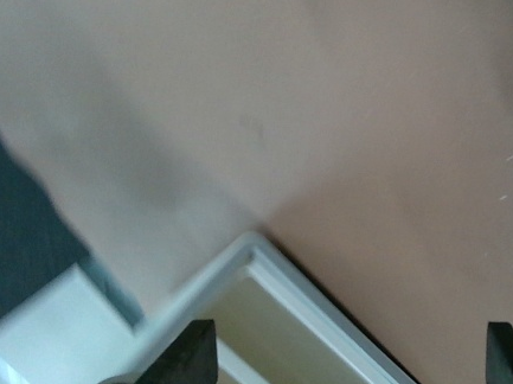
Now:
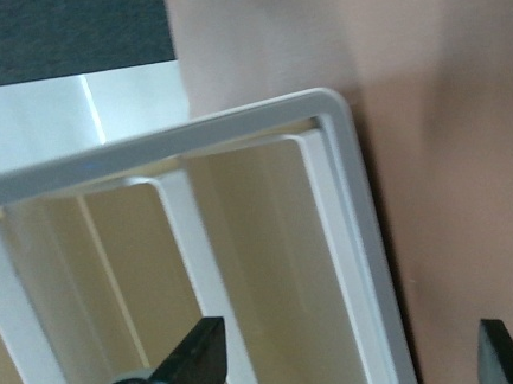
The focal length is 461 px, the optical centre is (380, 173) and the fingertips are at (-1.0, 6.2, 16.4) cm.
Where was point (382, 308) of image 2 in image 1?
[358, 342]
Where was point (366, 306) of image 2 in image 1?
[349, 346]
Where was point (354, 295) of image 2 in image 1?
[338, 344]
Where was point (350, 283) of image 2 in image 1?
[331, 339]
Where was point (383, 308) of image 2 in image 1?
[358, 341]
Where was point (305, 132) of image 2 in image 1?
[250, 264]
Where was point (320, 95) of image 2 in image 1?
[246, 239]
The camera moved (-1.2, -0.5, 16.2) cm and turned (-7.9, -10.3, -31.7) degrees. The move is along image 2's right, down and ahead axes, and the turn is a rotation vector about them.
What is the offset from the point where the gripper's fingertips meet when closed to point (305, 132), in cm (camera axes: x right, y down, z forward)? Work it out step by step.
Match in image 1: (250, 264)
Lens distortion: small, but the point shifts too little to triangulate reliably
Estimated depth ≈ 22.6 cm
Right of the camera = (x - centre x) * depth / focal length = (305 - 380) * 22.6 / 461 = -3.7 cm
Down from the camera = (y - centre y) * depth / focal length = (132 - 173) * 22.6 / 461 = -2.0 cm
From the fingertips = (right, down, depth) - fingertips = (-3.7, -2.0, 22.6) - (-1.0, 6.2, 16.4) = (-2.7, -8.2, 6.2) cm
Would the fingertips close on that exact spot? no
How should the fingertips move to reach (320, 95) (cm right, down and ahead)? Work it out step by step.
Match in image 1: (246, 239)
Lens distortion: small
Without the rotation = (246, 239) rotated by (7.9, 10.3, 31.7) degrees = (331, 122)
Disparity in y = 122 - 95 = 27 px
Pixels from centre = 122 - 173 = -51 px
Depth = (focal length * move down - pixels from centre * move ahead) / disparity = (461 * (-0.5) - (-51) * 16.2) / 27 = (-230.5 - (-826.2)) / 27 = 595.7 / 27 = 22.1 cm
Right of the camera = (x - centre x) * depth / focal length = (320 - 380) * 22.1 / 461 = -2.9 cm
Down from the camera = (y - centre y) * depth / focal length = (95 - 173) * 22.1 / 461 = -3.7 cm
From the fingertips = (right, down, depth) - fingertips = (-2.9, -3.7, 22.1) - (-1.0, 6.2, 16.4) = (-1.9, -9.9, 5.7) cm
Would the fingertips close on that exact spot? no
